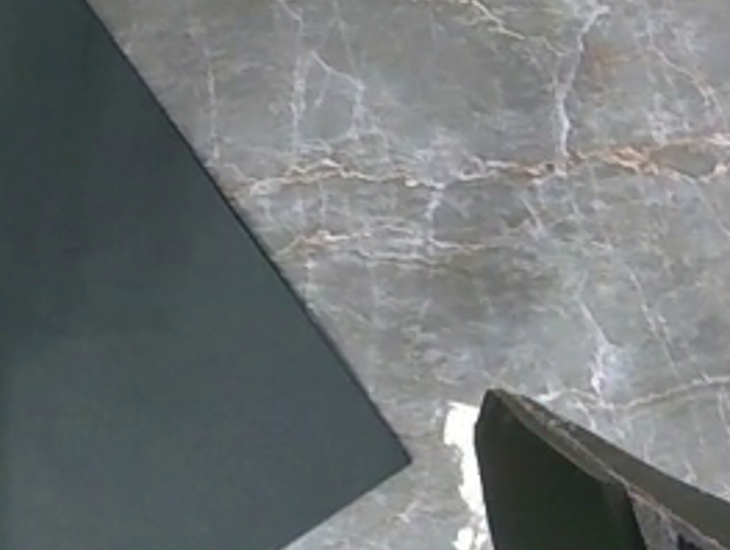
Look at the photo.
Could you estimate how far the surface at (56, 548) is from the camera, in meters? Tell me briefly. The surface at (56, 548) appears at a camera distance of 0.306 meters.
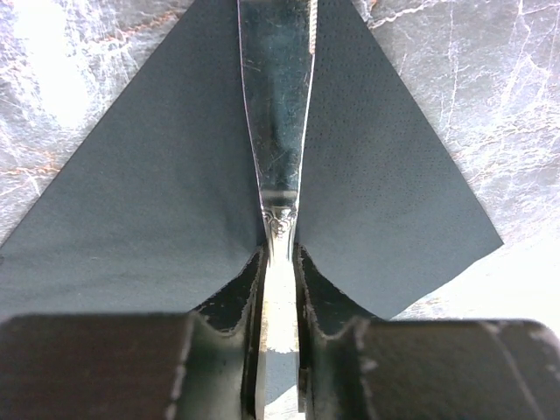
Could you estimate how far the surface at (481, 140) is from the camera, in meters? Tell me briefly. The surface at (481, 140) appears at a camera distance of 0.143 meters.
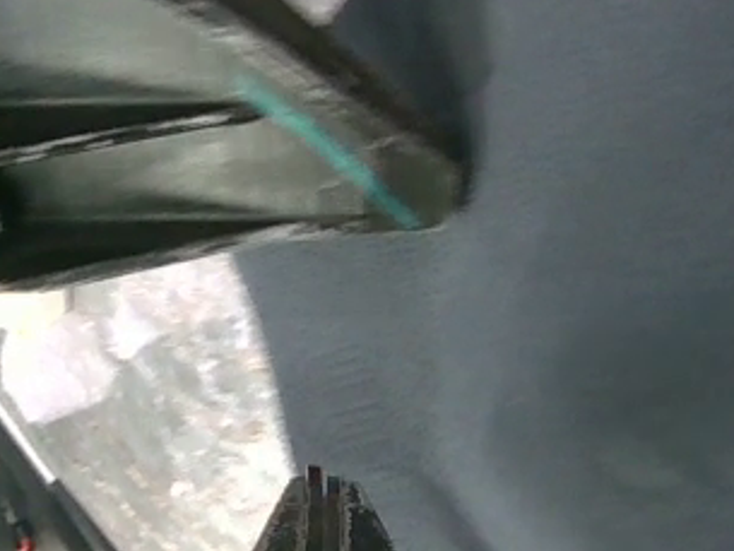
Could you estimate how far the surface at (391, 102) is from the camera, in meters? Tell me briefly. The surface at (391, 102) appears at a camera distance of 0.150 meters.
